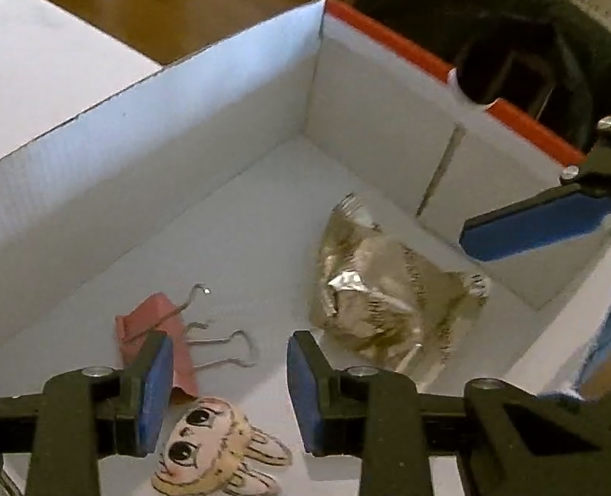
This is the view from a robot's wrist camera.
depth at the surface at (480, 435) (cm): 9.0
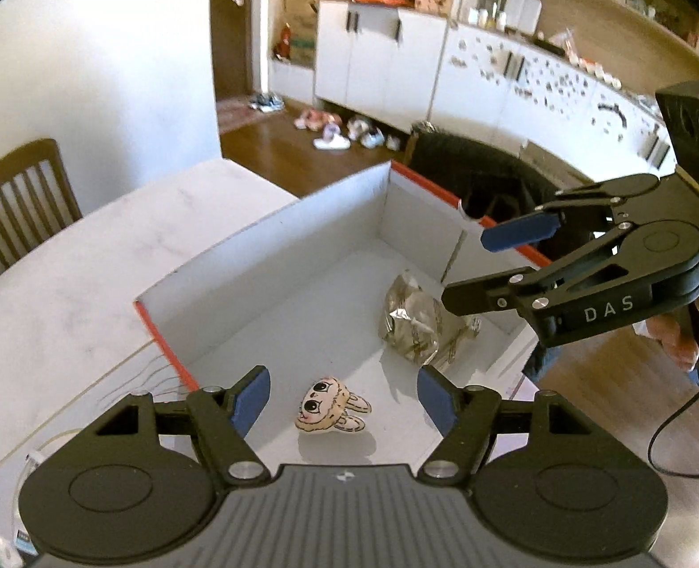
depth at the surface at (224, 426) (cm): 7.4
